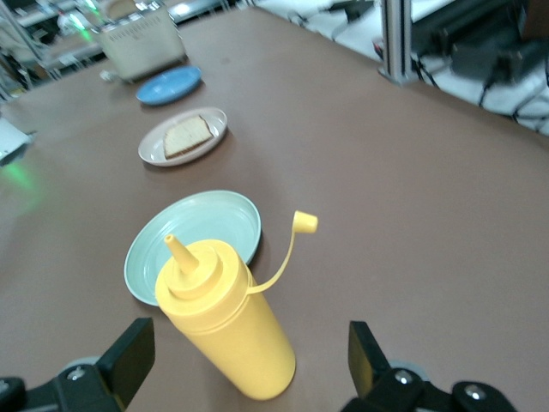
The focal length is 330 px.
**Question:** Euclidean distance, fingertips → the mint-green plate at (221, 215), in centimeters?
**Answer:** I estimate 34.4 centimetres.

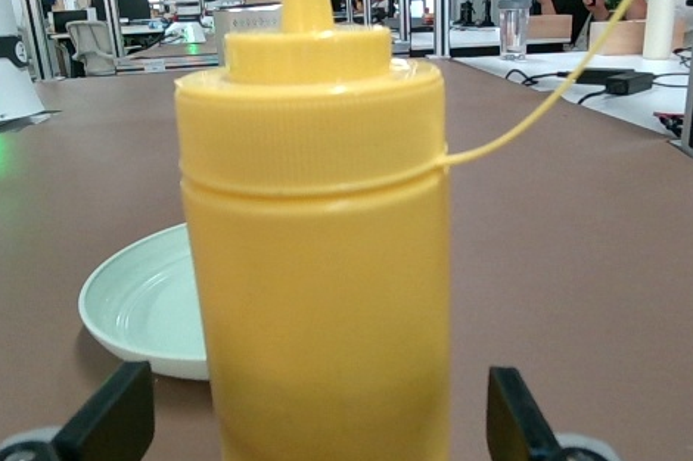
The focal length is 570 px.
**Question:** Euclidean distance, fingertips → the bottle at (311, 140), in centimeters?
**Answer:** I estimate 8.7 centimetres.

